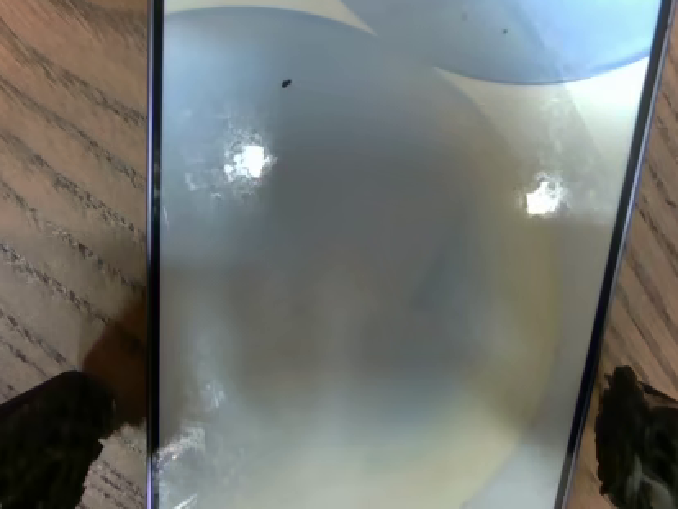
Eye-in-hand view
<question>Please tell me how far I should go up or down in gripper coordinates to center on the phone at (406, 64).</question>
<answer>Up by 5.7 centimeters.</answer>
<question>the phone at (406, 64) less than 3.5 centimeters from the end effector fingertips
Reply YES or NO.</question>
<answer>NO.</answer>
